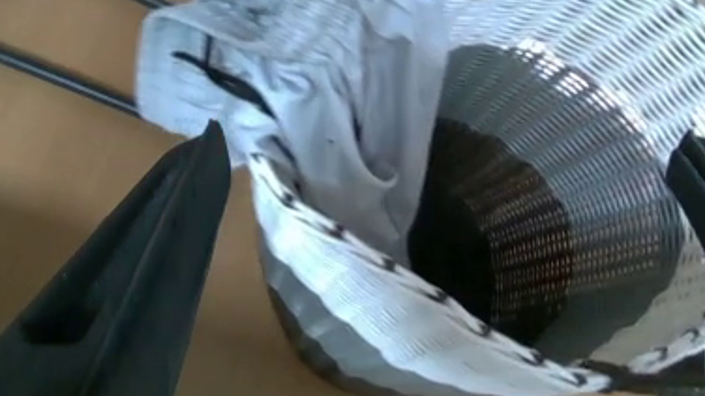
camera proximity point 394,342 vs point 522,94	point 394,342
camera depth of point 704,107	57.1 centimeters
3D distance between point 522,94 and point 662,211	20.6 centimeters
